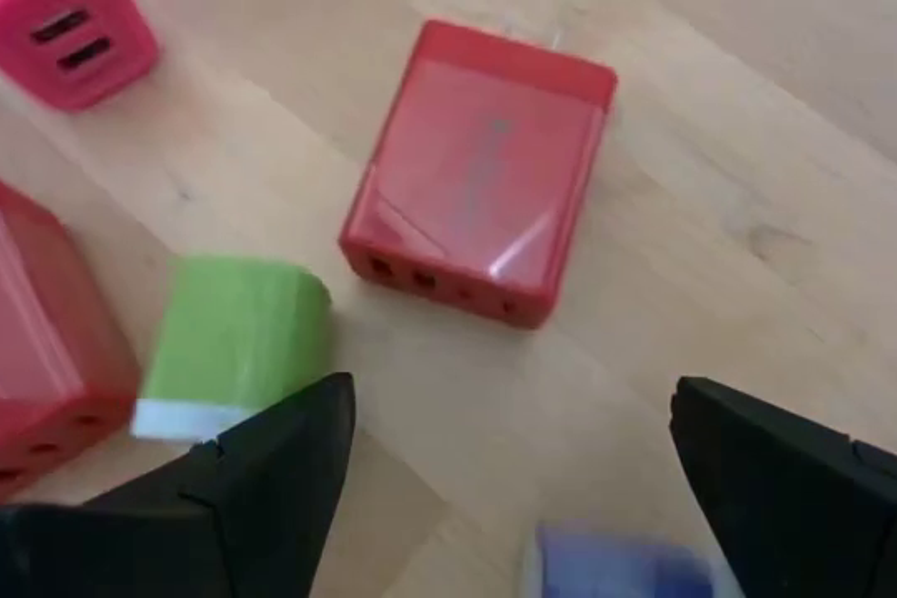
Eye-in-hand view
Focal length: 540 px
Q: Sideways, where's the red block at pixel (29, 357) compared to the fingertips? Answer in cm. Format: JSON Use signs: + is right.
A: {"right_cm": -8.7}
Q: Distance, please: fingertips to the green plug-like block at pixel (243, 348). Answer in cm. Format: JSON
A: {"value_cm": 5.2}
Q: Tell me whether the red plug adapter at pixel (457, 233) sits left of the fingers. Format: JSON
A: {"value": true}
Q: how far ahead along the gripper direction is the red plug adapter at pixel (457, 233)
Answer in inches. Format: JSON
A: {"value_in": 0.2}
